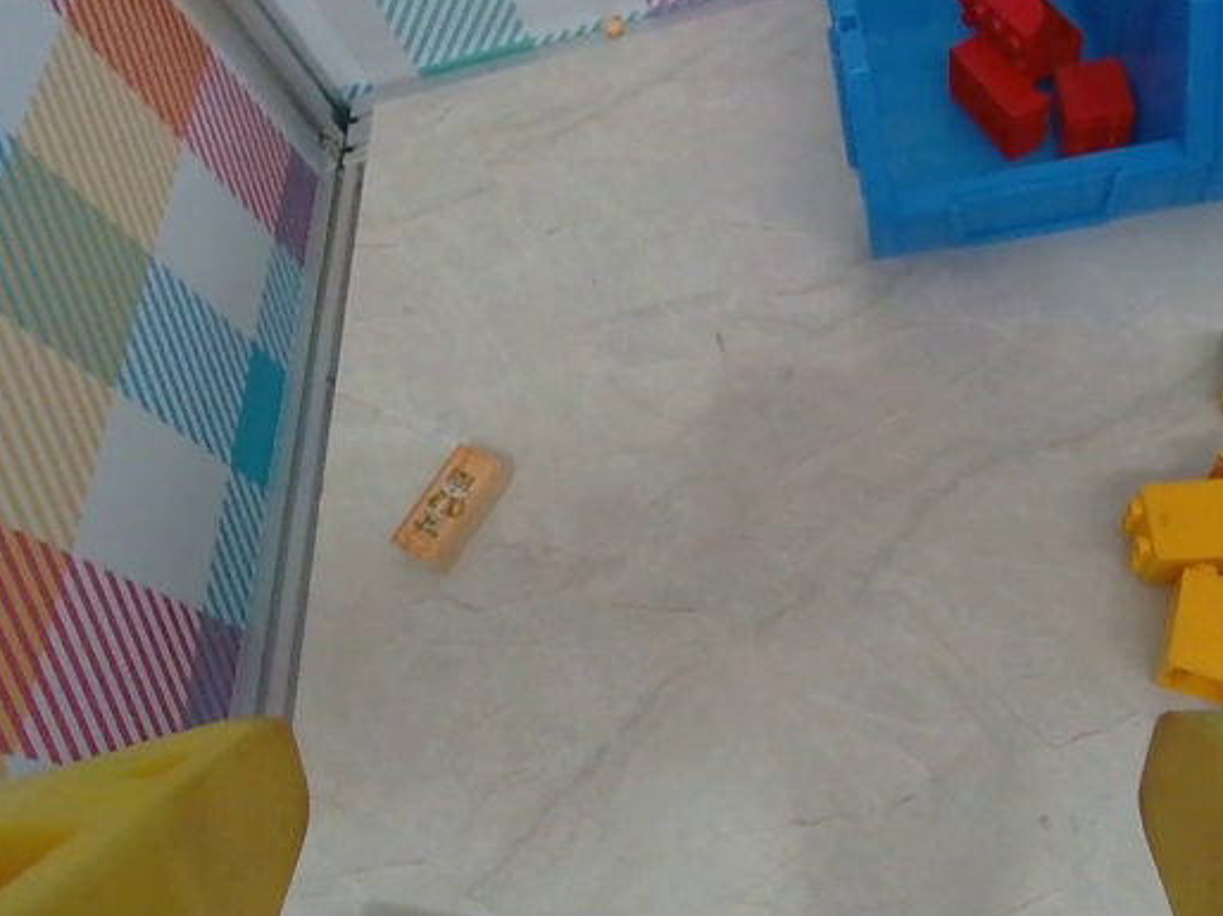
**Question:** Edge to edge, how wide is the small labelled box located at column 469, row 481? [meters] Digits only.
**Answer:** 0.031

